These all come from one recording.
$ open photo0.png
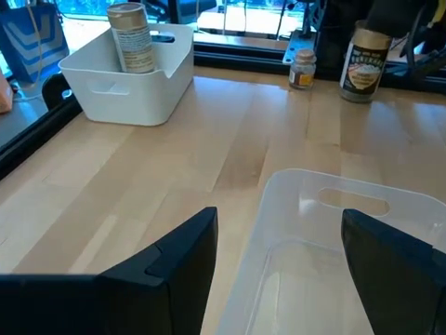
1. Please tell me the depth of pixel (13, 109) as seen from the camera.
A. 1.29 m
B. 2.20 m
B. 2.20 m
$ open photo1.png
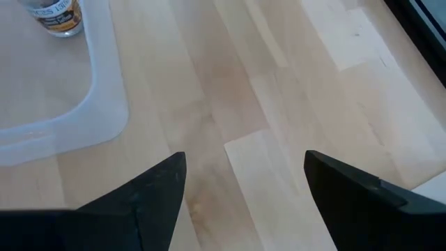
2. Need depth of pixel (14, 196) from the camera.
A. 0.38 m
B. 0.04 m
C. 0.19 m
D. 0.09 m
C. 0.19 m
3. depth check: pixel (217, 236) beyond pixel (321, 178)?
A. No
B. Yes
B. Yes
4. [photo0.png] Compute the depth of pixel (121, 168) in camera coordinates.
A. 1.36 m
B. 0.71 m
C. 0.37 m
C. 0.37 m
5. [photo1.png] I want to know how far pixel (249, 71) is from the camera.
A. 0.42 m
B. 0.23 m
B. 0.23 m
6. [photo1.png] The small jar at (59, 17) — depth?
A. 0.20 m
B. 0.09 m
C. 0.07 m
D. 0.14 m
A. 0.20 m
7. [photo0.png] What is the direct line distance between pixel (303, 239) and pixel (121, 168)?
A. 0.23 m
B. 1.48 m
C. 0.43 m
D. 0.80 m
A. 0.23 m
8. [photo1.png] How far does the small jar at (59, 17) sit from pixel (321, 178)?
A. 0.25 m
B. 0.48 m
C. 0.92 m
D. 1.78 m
A. 0.25 m
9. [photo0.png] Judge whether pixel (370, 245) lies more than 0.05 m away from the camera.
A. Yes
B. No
A. Yes
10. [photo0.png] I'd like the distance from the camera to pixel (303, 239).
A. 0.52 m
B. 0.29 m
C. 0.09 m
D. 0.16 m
B. 0.29 m
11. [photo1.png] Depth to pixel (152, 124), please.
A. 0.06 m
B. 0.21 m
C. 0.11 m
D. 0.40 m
B. 0.21 m
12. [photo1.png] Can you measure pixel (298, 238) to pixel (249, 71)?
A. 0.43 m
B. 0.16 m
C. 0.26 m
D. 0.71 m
B. 0.16 m
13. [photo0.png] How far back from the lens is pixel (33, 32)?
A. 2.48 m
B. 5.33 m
A. 2.48 m
